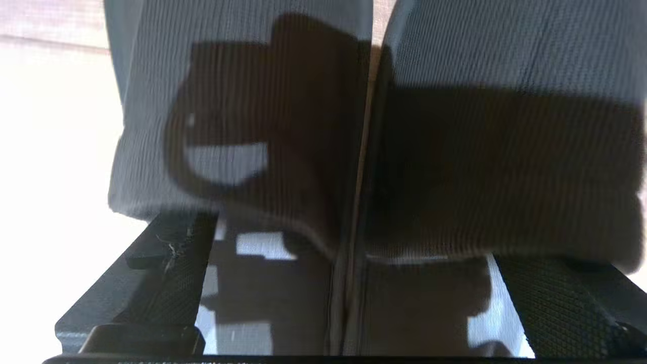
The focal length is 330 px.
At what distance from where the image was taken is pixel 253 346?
4.02 inches
